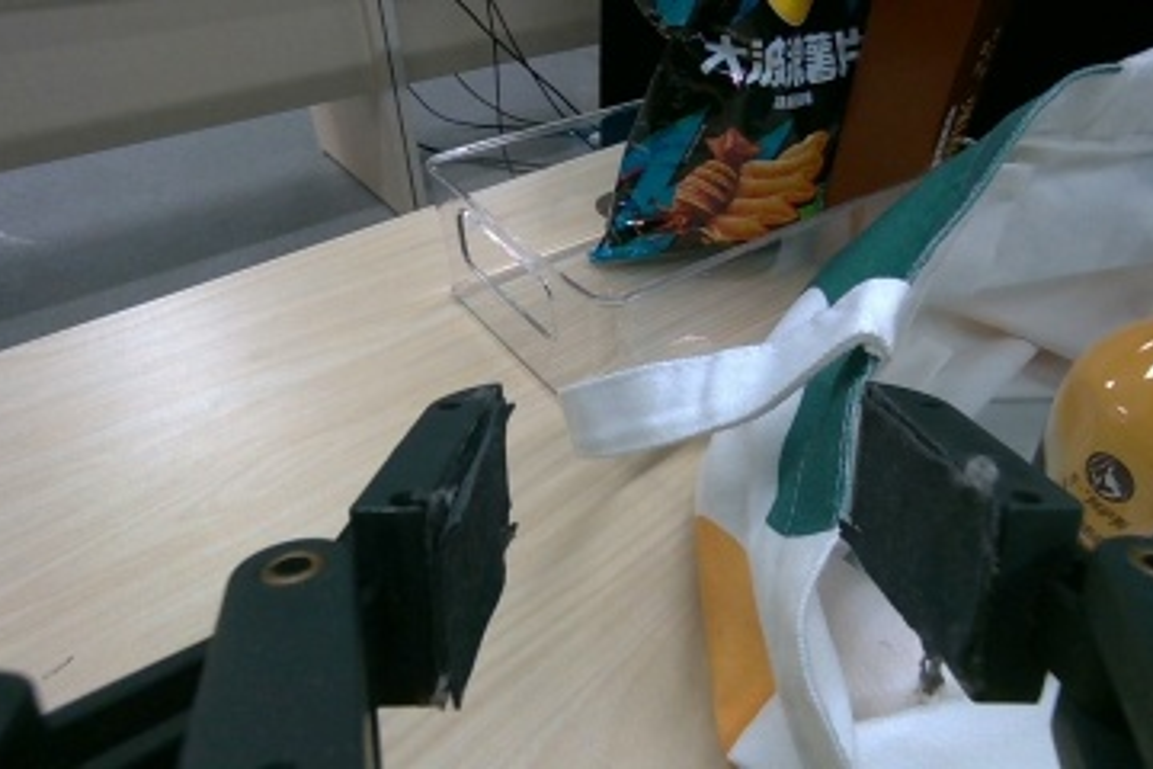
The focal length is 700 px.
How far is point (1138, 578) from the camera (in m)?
0.062
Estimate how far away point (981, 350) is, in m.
0.334
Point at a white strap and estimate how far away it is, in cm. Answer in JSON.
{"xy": [635, 408], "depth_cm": 20.5}
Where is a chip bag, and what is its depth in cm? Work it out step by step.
Location: (728, 152)
Edges: (640, 114), (832, 150)
Span in pixels = sqrt((832 - 640)^2 + (150 - 114)^2) = 195 px
Real span: about 10.3 cm
Depth = focal length * real span / span in pixels = 700 * 10.3 / 195 = 37.0 cm
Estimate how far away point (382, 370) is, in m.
0.342
